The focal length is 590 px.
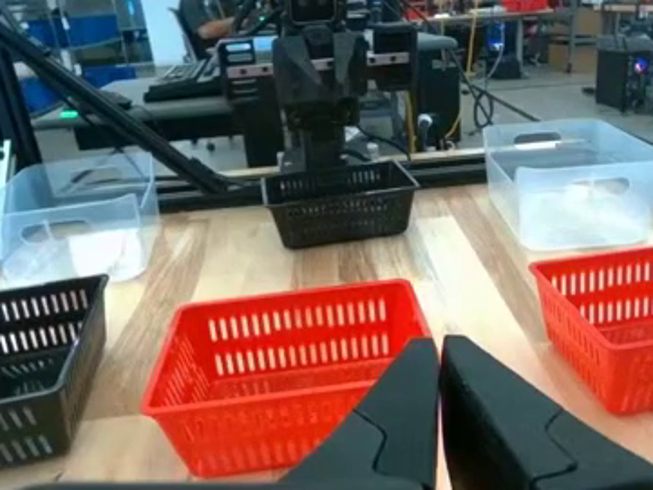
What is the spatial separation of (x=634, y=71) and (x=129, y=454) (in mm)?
4563

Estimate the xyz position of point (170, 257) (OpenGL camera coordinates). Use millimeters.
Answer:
(-158, -14, -626)

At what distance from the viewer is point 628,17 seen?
408.7cm

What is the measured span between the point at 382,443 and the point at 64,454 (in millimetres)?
347

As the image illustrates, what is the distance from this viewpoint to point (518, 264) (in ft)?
1.703

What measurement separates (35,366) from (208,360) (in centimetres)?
15.2

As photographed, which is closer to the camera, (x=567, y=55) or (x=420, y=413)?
(x=420, y=413)

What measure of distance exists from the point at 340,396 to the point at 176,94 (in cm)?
112.7

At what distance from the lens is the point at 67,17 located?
3807mm

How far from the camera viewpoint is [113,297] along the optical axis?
1.787 feet

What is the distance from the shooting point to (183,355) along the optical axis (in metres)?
0.365

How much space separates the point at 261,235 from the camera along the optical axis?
65.4cm

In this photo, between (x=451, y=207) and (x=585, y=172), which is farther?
(x=451, y=207)

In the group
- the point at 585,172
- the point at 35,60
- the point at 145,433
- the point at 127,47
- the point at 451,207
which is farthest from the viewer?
the point at 127,47

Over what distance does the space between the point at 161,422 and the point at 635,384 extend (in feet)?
0.829

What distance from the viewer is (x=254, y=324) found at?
1.279ft

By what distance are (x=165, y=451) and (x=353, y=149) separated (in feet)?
1.622

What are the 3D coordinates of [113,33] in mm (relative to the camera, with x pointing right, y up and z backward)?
(-1342, 1341, -3929)

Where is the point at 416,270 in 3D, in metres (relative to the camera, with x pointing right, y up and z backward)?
(0.083, -0.023, -0.530)

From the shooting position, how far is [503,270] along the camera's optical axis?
51.1 cm

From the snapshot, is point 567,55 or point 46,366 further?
point 567,55

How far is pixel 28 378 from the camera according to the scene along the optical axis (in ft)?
1.441

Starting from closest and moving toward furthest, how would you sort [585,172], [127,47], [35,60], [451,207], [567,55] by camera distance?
[585,172]
[451,207]
[35,60]
[127,47]
[567,55]
